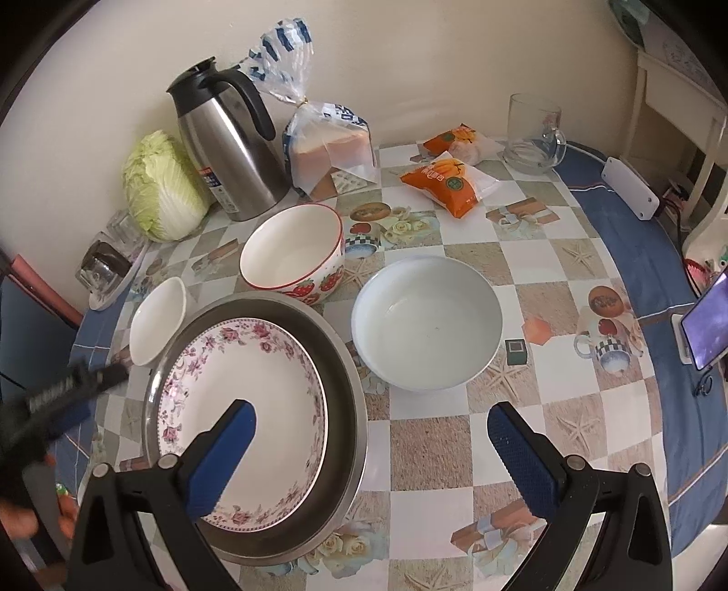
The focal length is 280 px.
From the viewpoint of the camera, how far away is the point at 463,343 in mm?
228

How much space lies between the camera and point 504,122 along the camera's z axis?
1.226 ft

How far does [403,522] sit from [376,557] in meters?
0.040

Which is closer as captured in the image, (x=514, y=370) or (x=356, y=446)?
(x=356, y=446)

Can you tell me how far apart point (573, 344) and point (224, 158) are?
1.616ft

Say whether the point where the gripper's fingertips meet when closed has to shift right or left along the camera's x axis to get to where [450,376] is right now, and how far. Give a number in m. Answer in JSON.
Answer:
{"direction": "right", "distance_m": 0.065}

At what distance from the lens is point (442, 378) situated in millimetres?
222

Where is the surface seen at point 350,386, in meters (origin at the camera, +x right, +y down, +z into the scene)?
(-0.013, 0.044, 0.184)

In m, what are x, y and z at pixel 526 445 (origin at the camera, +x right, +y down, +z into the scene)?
(0.050, 0.040, 0.073)

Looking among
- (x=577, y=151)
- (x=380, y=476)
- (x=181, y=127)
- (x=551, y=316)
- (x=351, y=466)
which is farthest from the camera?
(x=577, y=151)

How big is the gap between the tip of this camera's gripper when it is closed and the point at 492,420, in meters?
0.057

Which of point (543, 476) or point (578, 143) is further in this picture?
point (578, 143)

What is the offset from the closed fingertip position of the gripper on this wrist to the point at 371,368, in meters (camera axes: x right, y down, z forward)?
(0.001, -0.003, 0.064)

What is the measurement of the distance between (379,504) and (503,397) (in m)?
0.137

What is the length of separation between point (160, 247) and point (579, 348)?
0.719 meters

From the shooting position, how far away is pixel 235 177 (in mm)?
346

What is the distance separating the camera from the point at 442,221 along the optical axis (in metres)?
0.320

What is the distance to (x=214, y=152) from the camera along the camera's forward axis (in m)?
0.306

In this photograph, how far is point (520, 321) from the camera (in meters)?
0.242

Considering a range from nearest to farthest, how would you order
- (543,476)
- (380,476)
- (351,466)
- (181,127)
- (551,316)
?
1. (543,476)
2. (351,466)
3. (380,476)
4. (551,316)
5. (181,127)

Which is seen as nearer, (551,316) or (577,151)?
(551,316)

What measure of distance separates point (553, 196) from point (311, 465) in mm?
436

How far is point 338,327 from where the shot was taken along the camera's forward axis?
27.9 centimetres

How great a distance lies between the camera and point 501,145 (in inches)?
14.03

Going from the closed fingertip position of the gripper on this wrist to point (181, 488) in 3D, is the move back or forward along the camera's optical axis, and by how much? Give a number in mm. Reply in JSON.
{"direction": "back", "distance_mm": 73}

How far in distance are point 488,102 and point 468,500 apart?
56.8 cm

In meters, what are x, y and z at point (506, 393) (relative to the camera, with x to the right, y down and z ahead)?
(0.118, 0.063, 0.215)
